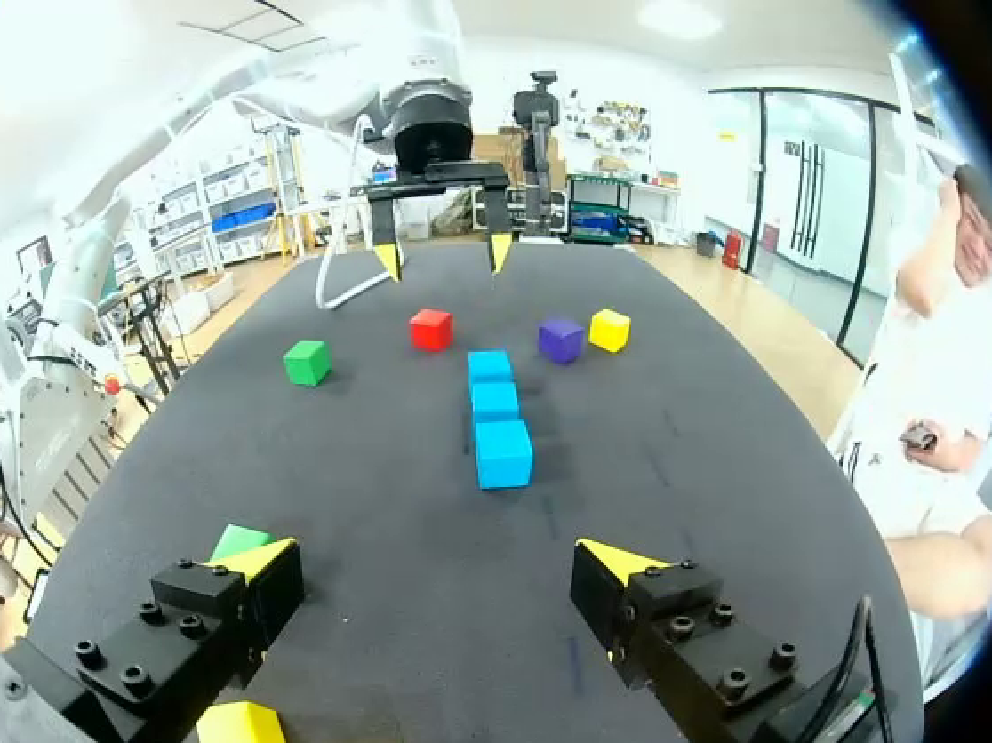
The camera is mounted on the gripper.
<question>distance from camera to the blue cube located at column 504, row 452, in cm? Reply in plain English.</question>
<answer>The blue cube located at column 504, row 452 sits 21.1 centimeters from the camera.</answer>
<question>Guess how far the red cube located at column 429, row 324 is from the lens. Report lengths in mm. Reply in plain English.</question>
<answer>From the lens, the red cube located at column 429, row 324 is about 345 millimeters away.</answer>
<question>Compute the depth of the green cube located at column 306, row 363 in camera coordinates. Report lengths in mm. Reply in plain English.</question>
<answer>Looking through the camera, the green cube located at column 306, row 363 is about 313 millimeters away.</answer>
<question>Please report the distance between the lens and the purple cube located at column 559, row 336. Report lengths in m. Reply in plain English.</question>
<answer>From the viewpoint of this photo, the purple cube located at column 559, row 336 is 0.318 meters away.</answer>
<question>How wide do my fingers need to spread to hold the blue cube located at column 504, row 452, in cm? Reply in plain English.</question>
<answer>The width across the blue cube located at column 504, row 452 works out to 3.2 centimeters.</answer>
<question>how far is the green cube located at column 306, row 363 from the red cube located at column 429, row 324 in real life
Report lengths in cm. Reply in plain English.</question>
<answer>A straight line from the red cube located at column 429, row 324 to the green cube located at column 306, row 363 would be 11.8 centimeters long.</answer>
